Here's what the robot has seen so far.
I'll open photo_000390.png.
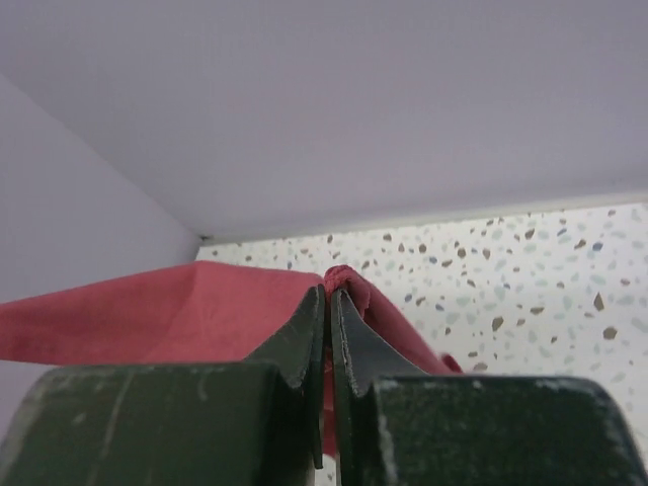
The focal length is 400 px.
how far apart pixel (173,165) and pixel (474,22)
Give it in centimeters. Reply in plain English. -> 60.9 centimeters
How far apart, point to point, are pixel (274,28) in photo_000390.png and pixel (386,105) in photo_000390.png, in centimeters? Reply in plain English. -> 18.6 centimeters or so.
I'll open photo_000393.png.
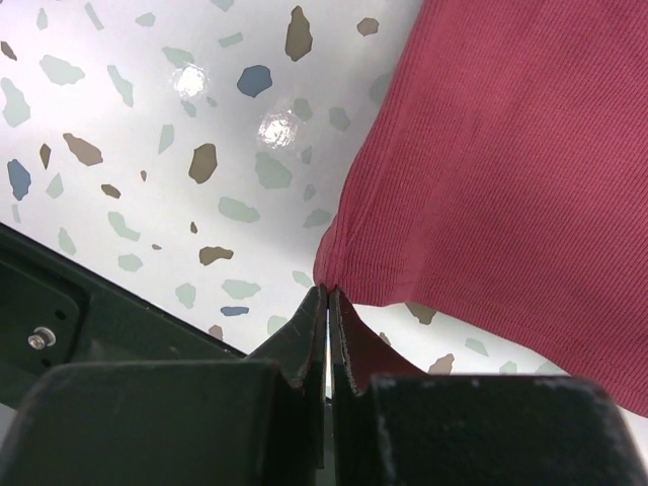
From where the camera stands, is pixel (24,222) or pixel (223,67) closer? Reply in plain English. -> Pixel (223,67).
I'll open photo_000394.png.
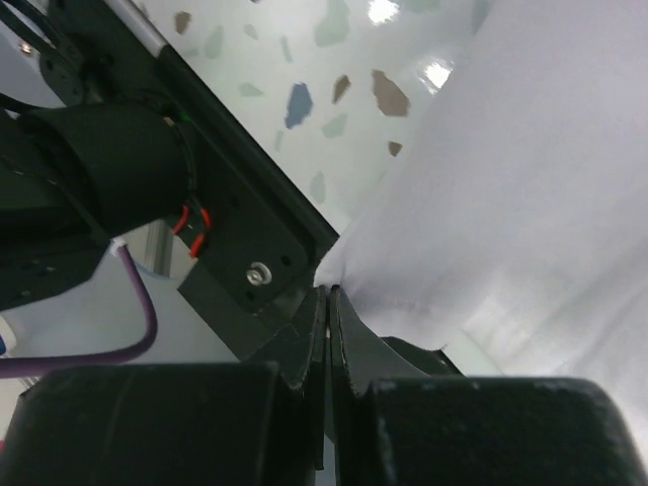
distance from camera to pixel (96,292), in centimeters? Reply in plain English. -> It's about 33.8 centimeters away.
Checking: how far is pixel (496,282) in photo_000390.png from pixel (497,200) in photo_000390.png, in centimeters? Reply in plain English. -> It comes to 15.5 centimeters.
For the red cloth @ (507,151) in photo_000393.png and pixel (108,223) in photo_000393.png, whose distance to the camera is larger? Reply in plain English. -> Pixel (108,223) in photo_000393.png is the farther one.
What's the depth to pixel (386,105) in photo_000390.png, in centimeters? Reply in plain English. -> That's 57.8 centimeters.
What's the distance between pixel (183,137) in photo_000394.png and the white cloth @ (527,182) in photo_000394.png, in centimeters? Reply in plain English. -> Somewhere around 15.7 centimeters.
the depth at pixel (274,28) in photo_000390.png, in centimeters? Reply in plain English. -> Roughly 50.7 centimeters from the viewpoint.
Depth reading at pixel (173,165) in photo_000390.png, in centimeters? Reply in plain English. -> Approximately 80.8 centimeters.
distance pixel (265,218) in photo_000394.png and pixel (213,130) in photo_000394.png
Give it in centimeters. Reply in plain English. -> It comes to 5.2 centimeters.
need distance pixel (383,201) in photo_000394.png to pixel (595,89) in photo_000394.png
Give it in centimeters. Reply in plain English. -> ~8.0 centimeters
